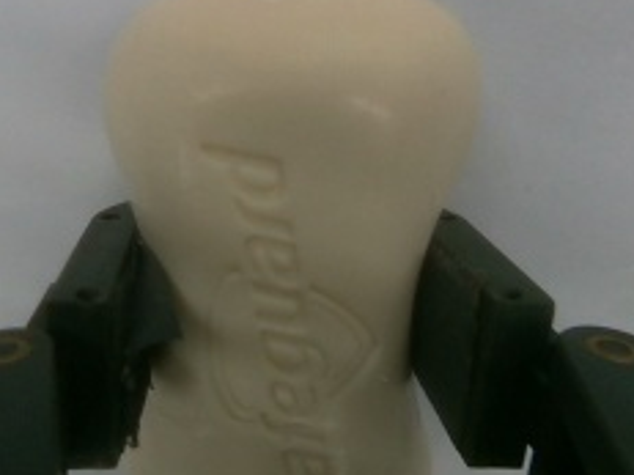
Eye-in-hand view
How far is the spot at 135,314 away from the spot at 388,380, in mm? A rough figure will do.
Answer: about 38 millimetres
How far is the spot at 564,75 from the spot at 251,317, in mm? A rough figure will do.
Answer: about 68 millimetres
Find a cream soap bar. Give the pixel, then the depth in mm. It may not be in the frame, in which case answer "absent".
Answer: 297,234, 79 millimetres
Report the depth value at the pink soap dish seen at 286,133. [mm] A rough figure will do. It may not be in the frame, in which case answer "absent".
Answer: absent
